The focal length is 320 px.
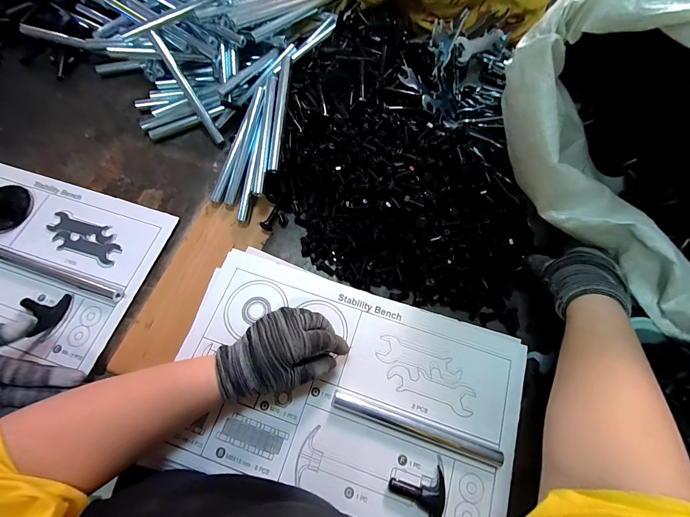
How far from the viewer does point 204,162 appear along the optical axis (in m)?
0.481

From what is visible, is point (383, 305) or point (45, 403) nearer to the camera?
point (45, 403)

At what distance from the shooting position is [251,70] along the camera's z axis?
1.617ft

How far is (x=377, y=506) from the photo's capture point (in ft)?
1.003

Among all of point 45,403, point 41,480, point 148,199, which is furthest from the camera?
point 148,199

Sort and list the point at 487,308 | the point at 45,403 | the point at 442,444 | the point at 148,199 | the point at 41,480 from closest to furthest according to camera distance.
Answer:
the point at 41,480
the point at 45,403
the point at 442,444
the point at 487,308
the point at 148,199

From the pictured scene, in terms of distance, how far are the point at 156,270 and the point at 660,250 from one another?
576 mm

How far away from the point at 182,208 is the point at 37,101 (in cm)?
34.9

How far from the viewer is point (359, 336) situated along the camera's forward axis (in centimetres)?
36.5

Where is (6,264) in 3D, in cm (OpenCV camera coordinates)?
(-44.8, 0.9, 41.9)

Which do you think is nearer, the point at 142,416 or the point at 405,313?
the point at 142,416

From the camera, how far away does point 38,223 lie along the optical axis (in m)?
0.433

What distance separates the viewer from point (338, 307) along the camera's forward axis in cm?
37.7

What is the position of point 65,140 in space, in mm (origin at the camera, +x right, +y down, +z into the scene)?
(-431, -181, 488)

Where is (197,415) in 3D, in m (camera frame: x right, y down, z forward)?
(-0.140, 0.150, 0.302)

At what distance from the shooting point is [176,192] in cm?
46.2

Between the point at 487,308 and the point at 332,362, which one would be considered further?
the point at 487,308

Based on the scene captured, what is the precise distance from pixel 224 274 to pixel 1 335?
22.5 centimetres

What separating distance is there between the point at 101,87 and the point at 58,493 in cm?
60.9

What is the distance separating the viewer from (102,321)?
1.275 ft

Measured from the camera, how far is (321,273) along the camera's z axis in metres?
0.423

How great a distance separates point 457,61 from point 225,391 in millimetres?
463

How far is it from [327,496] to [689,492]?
27.0 centimetres
